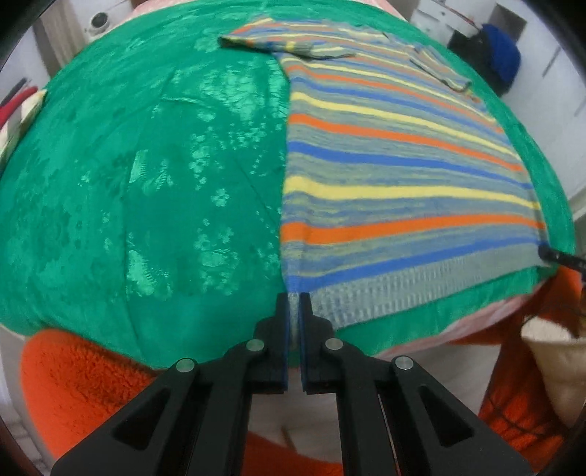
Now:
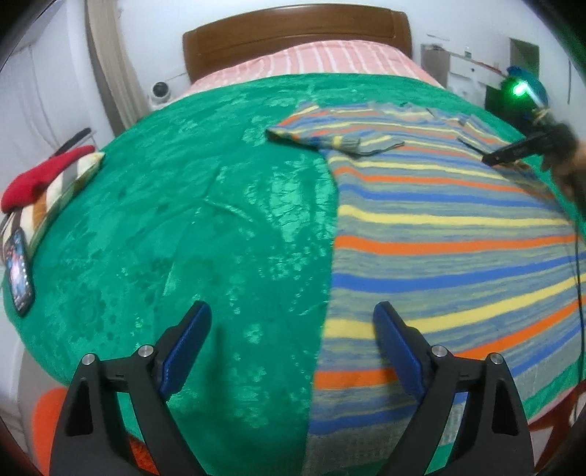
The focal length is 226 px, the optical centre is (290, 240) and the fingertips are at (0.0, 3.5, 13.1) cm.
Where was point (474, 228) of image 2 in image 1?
[417, 126]
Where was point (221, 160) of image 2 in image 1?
[175, 66]
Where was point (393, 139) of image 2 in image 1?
[345, 50]
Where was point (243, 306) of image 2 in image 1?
[208, 175]
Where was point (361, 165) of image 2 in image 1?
[313, 65]
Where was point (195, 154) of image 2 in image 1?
[146, 65]
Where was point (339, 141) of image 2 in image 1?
[292, 46]
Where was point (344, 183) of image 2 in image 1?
[296, 77]
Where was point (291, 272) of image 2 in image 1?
[250, 143]
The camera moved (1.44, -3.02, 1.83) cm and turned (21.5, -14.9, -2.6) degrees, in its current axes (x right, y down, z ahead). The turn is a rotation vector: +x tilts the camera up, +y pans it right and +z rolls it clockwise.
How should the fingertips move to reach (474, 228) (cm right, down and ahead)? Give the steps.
In image 1: (417, 126)
Lens distortion: too large to triangulate
Depth ≈ 15.4 cm
Right of the camera ≈ 16.7 cm
Down from the camera ≈ -1.1 cm
Offset = (right, down, depth) - fingertips = (16.7, -1.1, 15.4) - (0.0, 3.5, 13.1) = (16.7, -4.6, 2.3) cm
Between the fingers? no
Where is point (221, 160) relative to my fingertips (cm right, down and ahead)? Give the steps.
In image 1: (175, 66)
Lens distortion: too large to triangulate
Depth ≈ 25.9 cm
Right of the camera ≈ -8.5 cm
Down from the camera ≈ -9.9 cm
Offset = (right, down, depth) - fingertips = (-8.5, -9.9, 25.9) - (0.0, 3.5, 13.1) = (-8.5, -13.4, 12.8) cm
Between the fingers? no
